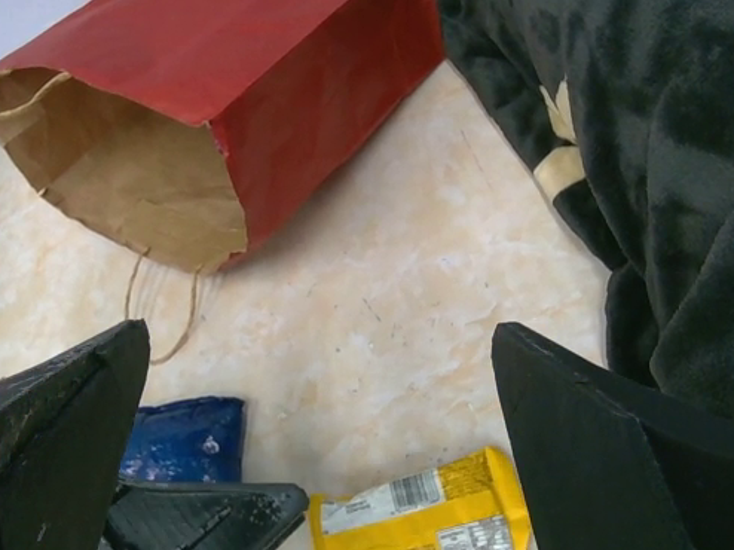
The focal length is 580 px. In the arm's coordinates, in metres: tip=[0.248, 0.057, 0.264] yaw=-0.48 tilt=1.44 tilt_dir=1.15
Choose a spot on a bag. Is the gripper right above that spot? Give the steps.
Bag: at (177, 115)
Going straight down, the gripper lands at: (490, 487)
Gap right in the picture ≈ -0.112 m
Gap up in the picture ≈ 0.170 m
Picture right, in the arm's axes = (cos(yaw), sin(yaw)) = (cos(-0.48), sin(-0.48)) = (0.887, -0.462)
Picture up, in the arm's axes = (-sin(yaw), cos(yaw)) = (0.462, 0.887)
Move = gap right × picture right + gap up × picture up = -0.112 × (0.887, -0.462) + 0.170 × (0.462, 0.887) = (-0.021, 0.203) m
Target = tip + move = (0.248, 0.057) + (-0.021, 0.203) = (0.227, 0.260) m
Distance to move = √((-0.021)² + 0.203²) = 0.204 m
Lined up (within 0.02 m)? 0.204 ≥ 0.02, so no
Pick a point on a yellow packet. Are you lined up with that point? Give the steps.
Yellow packet: at (455, 516)
Going straight down, the gripper lands at: (490, 487)
Gap right in the picture ≈ -0.021 m
Gap up in the picture ≈ -0.016 m
Picture right, in the arm's axes = (cos(yaw), sin(yaw)) = (cos(-0.48), sin(-0.48)) = (0.887, -0.462)
Picture up, in the arm's axes = (-sin(yaw), cos(yaw)) = (0.462, 0.887)
Move = gap right × picture right + gap up × picture up = -0.021 × (0.887, -0.462) + (-0.016) × (0.462, 0.887) = (-0.026, -0.004) m
Target = tip + move = (0.248, 0.057) + (-0.026, -0.004) = (0.222, 0.053) m
Distance to move = √((-0.026)² + (-0.004)²) = 0.026 m
Lined up (within 0.02 m)? 0.026 ≥ 0.02, so no
